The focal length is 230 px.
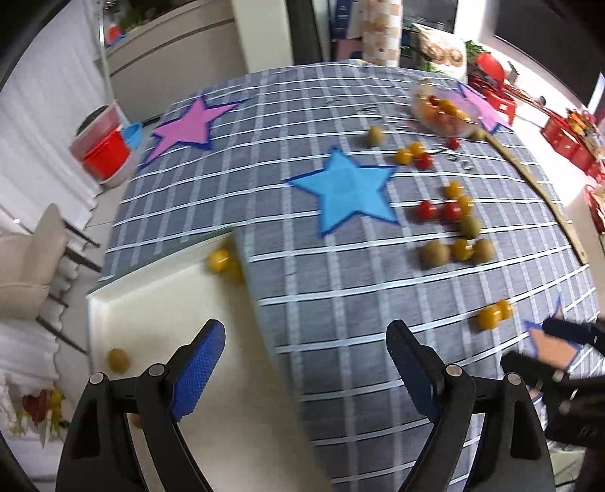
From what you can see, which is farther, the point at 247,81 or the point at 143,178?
the point at 247,81

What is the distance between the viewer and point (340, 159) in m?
0.27

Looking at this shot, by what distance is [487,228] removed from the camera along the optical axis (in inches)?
8.36

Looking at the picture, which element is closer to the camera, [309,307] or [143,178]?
[309,307]

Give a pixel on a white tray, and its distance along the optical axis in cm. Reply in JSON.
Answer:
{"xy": [159, 310], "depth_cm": 20.2}

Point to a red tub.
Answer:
(103, 151)

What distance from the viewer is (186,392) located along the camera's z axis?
68mm

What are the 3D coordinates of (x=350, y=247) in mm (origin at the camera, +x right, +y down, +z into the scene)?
(43, -10, 218)

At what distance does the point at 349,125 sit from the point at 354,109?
53 mm

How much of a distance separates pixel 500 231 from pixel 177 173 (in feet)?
1.44

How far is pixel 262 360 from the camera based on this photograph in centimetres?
17.8

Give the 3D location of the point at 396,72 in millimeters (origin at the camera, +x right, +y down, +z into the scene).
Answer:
(205, -416, 367)

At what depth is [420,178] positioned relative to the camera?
246mm

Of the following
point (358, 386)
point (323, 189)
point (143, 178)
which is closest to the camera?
point (358, 386)

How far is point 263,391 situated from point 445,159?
1.141ft

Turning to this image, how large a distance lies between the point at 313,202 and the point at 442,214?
0.466 feet

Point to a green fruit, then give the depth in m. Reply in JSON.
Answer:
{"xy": [118, 360], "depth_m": 0.161}

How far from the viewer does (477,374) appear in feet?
0.50

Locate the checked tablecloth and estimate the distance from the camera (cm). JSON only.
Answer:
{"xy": [302, 265], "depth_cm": 21.4}

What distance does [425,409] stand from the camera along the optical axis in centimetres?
6.3

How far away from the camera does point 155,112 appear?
1.32m
